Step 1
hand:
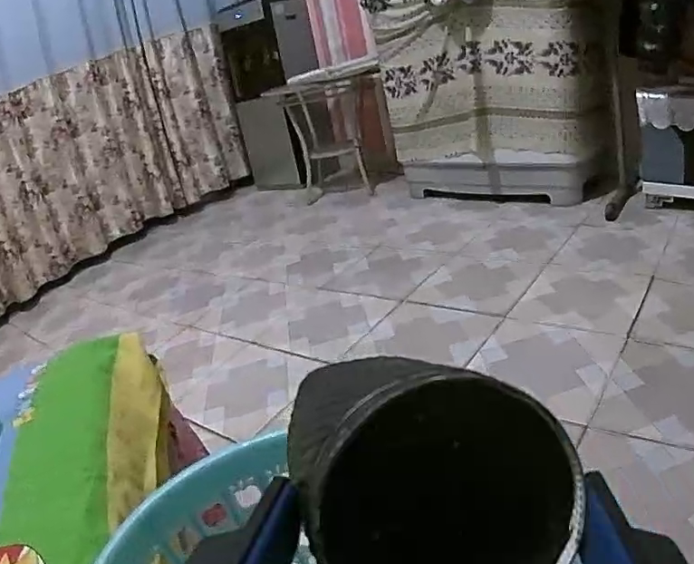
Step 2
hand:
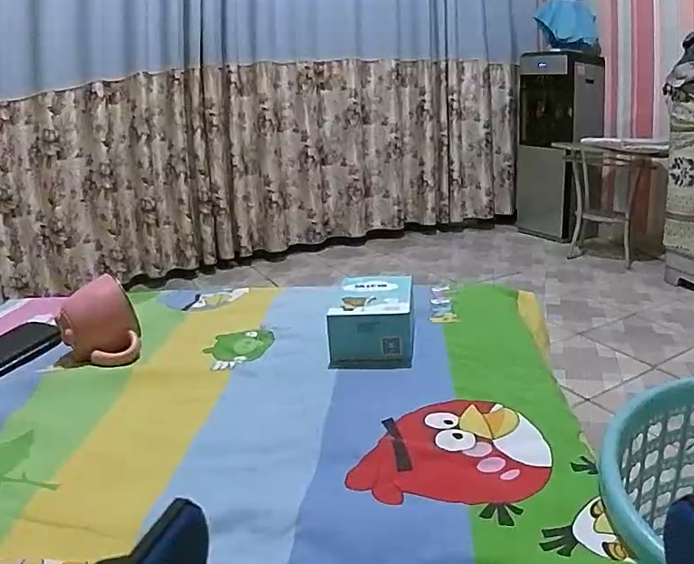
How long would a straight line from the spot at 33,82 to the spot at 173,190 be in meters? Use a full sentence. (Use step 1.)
The distance from the spot at 33,82 to the spot at 173,190 is 1.00 m.
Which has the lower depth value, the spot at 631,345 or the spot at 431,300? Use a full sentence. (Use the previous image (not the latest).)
Looking at the spot at 631,345 and the spot at 431,300, what sits nearer the lens is the spot at 631,345.
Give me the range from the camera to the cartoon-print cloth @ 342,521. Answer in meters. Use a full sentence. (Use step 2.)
From the lens, the cartoon-print cloth @ 342,521 is about 0.29 m away.
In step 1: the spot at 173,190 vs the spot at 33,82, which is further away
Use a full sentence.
Measured from the camera, the farther of the spot at 173,190 and the spot at 33,82 is the spot at 173,190.
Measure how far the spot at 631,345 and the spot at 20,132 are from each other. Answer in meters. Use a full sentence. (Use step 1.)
Measured in 3D, the distance from the spot at 631,345 to the spot at 20,132 is 2.60 m.
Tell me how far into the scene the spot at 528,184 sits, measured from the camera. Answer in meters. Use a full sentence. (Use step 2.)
The spot at 528,184 has a depth from the camera of 3.02 m.
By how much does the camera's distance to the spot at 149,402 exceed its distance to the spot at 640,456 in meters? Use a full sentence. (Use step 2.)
The difference in camera distance, the spot at 149,402 minus the spot at 640,456, is 0.10 m.
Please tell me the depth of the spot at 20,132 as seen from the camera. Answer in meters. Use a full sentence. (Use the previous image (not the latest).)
From the lens, the spot at 20,132 is about 2.24 m away.
